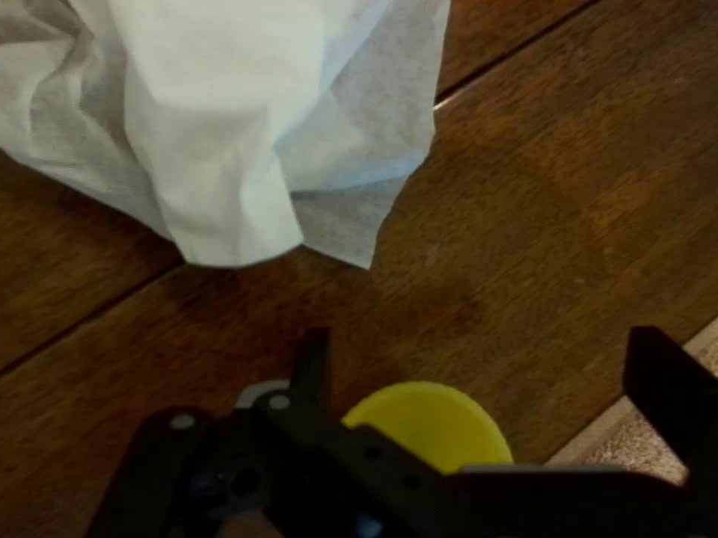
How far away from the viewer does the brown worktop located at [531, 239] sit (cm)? 19.6 centimeters
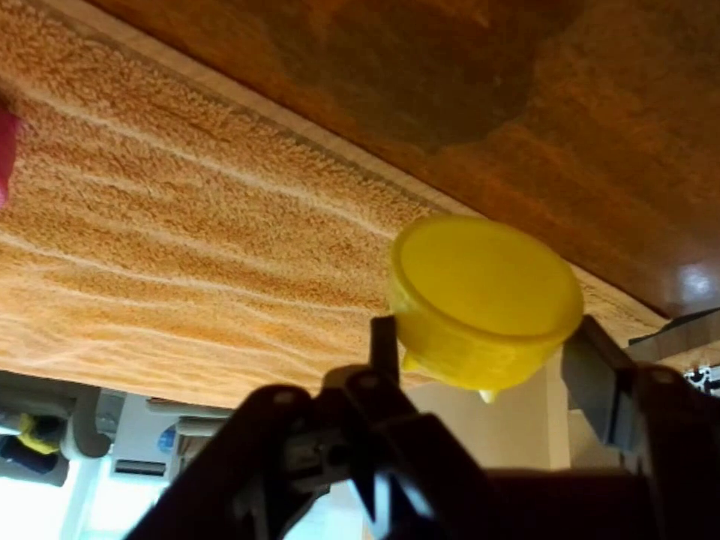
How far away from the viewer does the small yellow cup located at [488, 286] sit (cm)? 15.3 centimeters
